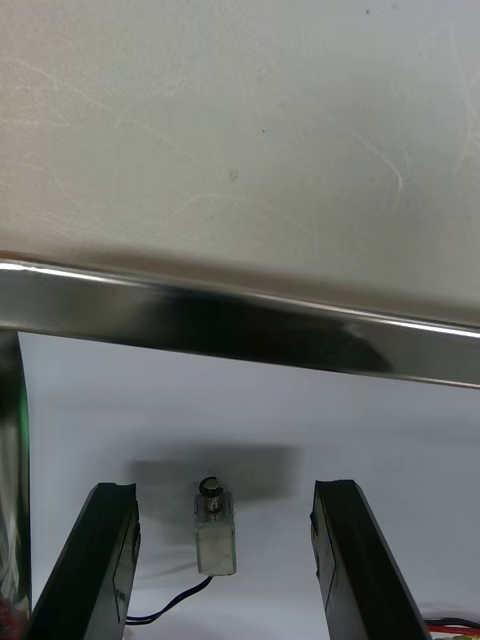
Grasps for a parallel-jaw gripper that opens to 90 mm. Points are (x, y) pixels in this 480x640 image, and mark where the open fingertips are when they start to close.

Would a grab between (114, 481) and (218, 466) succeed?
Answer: No

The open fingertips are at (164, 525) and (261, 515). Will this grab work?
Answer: Yes

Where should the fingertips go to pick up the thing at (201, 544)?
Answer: [[155, 525], [270, 510]]

